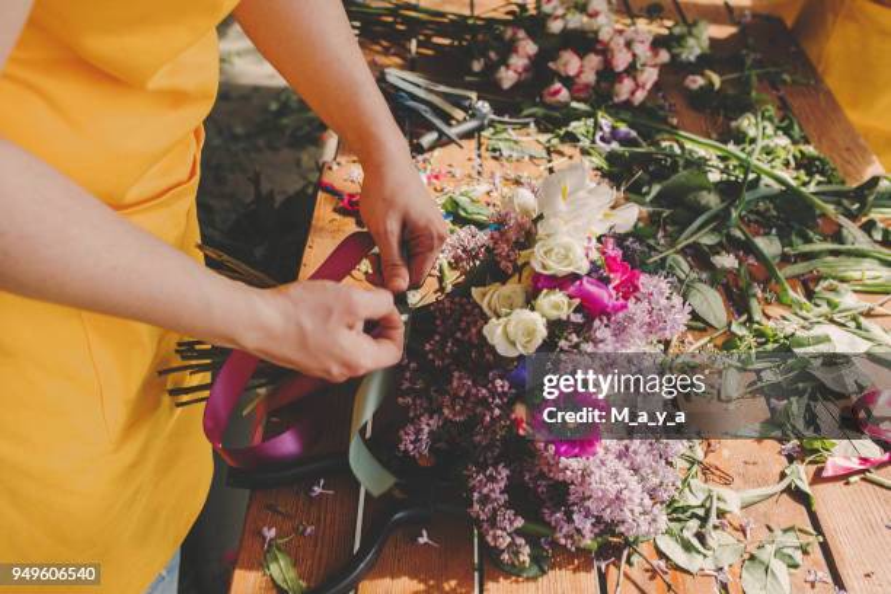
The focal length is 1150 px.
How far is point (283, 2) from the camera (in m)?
0.979
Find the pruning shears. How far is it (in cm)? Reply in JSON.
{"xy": [443, 108], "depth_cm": 138.2}
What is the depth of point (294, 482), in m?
1.023
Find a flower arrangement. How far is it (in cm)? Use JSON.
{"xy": [485, 369], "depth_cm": 99.4}
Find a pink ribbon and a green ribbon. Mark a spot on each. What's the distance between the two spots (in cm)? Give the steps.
Pink ribbon: pixel (283, 392), depth: about 101.1 cm
Green ribbon: pixel (358, 421), depth: about 94.7 cm
Gap in the image plane: about 7.4 cm
Depth gap = 101.1 - 94.7 = 6.4 cm
Straight-line distance = sqrt(gap in the image plane^2 + depth gap^2) = sqrt(7.4^2 + 6.4^2) = 9.8 cm
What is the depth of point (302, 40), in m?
1.000
